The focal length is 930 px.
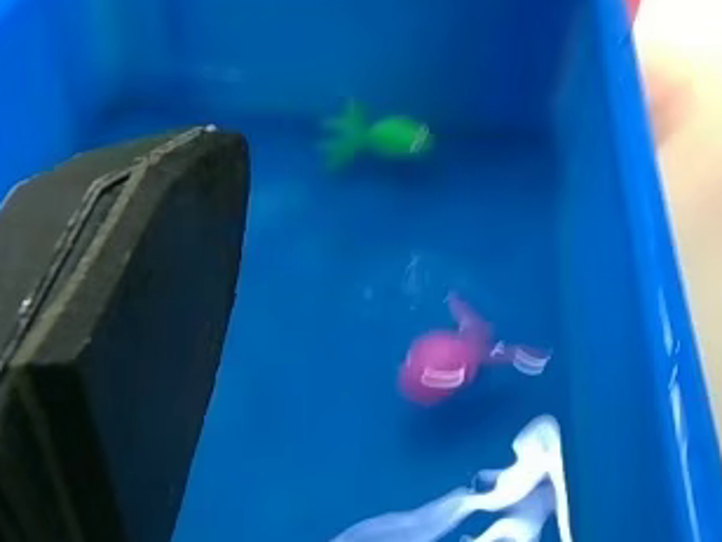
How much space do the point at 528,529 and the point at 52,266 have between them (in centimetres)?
17.6

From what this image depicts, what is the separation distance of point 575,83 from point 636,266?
0.123 m

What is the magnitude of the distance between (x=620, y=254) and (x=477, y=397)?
2.33 inches

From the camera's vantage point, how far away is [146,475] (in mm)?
73

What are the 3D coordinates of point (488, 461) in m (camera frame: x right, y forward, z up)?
(0.033, 0.234, -0.048)

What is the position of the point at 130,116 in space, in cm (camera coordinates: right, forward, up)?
(-8.2, 34.4, 5.6)

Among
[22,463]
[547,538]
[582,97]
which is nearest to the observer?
[22,463]

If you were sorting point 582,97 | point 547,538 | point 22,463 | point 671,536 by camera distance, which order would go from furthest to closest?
1. point 582,97
2. point 547,538
3. point 671,536
4. point 22,463

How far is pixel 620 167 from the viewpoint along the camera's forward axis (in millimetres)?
225

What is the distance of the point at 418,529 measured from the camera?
8.72 inches

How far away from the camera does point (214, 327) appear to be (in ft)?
0.288

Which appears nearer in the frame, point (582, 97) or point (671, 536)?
point (671, 536)

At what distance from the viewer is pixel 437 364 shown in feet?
0.795

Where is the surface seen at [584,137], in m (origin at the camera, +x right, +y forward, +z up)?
(0.069, 0.277, 0.041)

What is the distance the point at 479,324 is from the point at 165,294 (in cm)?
19.7

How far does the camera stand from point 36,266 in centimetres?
6.8

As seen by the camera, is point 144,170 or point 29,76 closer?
point 144,170

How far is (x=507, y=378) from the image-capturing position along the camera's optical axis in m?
0.252

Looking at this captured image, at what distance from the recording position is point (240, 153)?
0.098 metres

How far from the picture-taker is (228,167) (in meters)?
0.093

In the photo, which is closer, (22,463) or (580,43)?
(22,463)

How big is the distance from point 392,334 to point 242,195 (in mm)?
168
